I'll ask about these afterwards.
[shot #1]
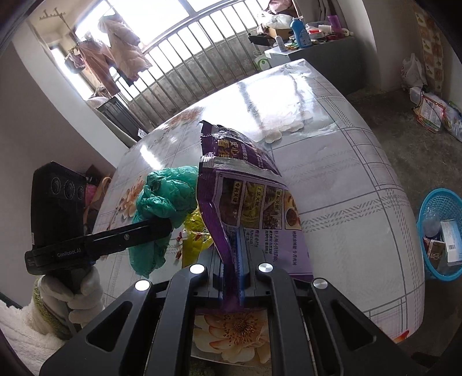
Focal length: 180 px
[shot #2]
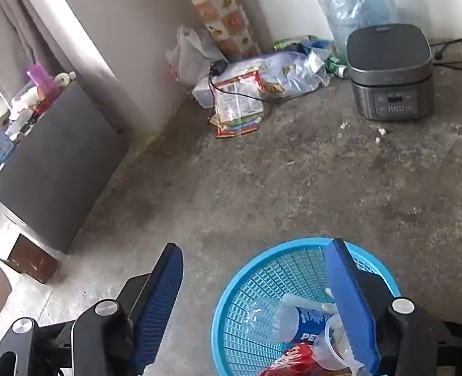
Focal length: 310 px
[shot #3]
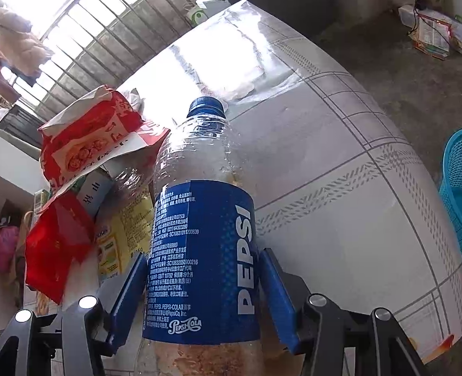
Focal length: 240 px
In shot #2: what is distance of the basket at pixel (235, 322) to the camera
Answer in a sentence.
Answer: In camera coordinates, the basket at pixel (235, 322) has a depth of 41.7 centimeters.
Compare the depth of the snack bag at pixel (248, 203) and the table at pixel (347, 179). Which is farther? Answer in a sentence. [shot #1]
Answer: Of the snack bag at pixel (248, 203) and the table at pixel (347, 179), the more remote from the camera is the table.
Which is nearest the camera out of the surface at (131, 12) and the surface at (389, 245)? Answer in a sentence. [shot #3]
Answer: Between the surface at (131, 12) and the surface at (389, 245), the one more in the foreground is the surface at (389, 245).
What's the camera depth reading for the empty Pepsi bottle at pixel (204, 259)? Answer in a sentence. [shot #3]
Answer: Relative to the camera, the empty Pepsi bottle at pixel (204, 259) sits at a depth of 9.3 centimeters.
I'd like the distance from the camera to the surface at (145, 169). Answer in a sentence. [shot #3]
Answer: The range from the camera to the surface at (145, 169) is 22.6 centimeters.
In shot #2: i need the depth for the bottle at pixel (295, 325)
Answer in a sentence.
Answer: The bottle at pixel (295, 325) appears at a camera distance of 40.8 centimeters.
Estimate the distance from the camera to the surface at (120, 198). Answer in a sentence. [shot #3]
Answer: Measured from the camera, the surface at (120, 198) is 22.0 centimeters away.
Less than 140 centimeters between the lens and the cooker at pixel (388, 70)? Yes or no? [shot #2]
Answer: yes
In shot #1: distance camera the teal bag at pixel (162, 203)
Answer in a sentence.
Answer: The camera's distance to the teal bag at pixel (162, 203) comes out to 13.9 centimeters.
